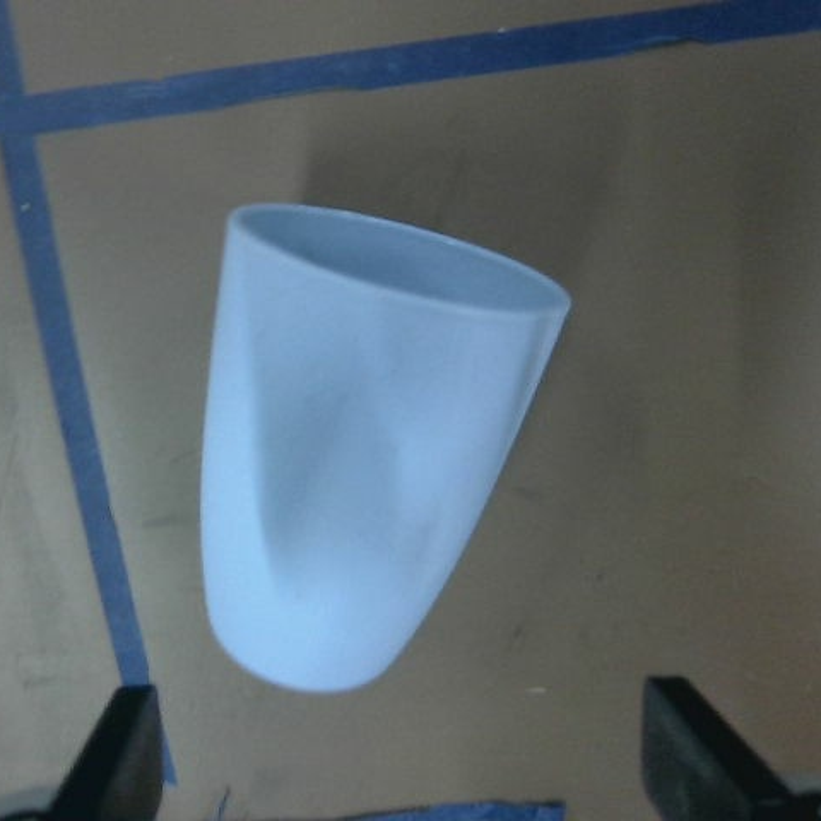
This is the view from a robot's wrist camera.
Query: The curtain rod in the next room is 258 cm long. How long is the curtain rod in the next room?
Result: The curtain rod is 258 cm long.
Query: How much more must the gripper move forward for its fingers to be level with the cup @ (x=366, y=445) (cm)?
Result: 2.8 cm.
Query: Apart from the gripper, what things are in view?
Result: A light blue cup and strips of blue tape on a brown surface
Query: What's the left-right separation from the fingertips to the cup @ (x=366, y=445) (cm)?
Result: My estimate is 0.5 cm to the left.
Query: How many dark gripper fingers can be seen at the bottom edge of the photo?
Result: Two
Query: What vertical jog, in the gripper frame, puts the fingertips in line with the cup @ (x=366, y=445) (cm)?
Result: About 4.8 cm up.
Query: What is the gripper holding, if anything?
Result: Nothing
